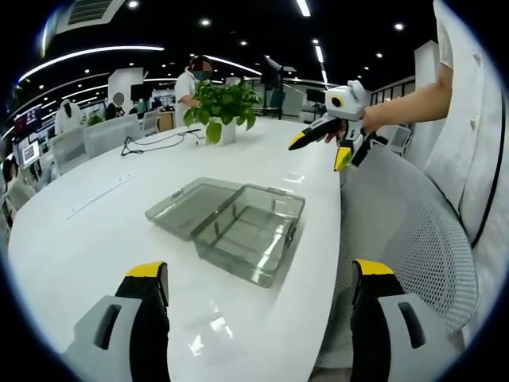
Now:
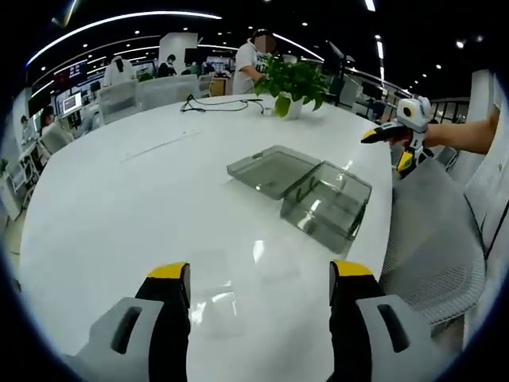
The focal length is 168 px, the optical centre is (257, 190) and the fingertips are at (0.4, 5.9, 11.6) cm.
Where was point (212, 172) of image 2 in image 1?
[138, 220]
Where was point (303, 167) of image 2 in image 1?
[225, 196]
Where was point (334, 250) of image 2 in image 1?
[263, 284]
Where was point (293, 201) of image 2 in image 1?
[205, 240]
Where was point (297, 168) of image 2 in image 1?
[219, 198]
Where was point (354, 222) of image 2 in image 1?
[285, 246]
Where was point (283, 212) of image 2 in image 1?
[201, 251]
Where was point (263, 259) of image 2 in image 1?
[183, 306]
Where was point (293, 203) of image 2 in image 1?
[208, 241]
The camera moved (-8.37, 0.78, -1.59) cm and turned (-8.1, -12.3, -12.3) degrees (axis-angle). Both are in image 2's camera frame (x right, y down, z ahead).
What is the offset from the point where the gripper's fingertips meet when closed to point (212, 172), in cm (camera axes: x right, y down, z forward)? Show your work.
Same point in image 1: (138, 220)
Lens distortion: too large to triangulate
Depth ~ 32.8 cm
Right of the camera ~ -9.1 cm
Down from the camera ~ -3.6 cm
Offset = (right, down, depth) - fingertips = (-9.1, -3.6, 32.8) - (0.4, 5.9, 11.6) = (-9.5, -9.5, 21.2) cm
Would the fingertips close on that exact spot? no
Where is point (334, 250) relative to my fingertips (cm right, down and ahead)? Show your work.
Same point in image 1: (263, 284)
Lens distortion: too large to triangulate
Depth ~ 21.3 cm
Right of the camera ~ 11.0 cm
Down from the camera ~ 8.6 cm
Offset = (right, down, depth) - fingertips = (11.0, 8.6, 21.3) - (0.4, 5.9, 11.6) = (10.6, 2.7, 9.7) cm
Would the fingertips close on that exact spot? no
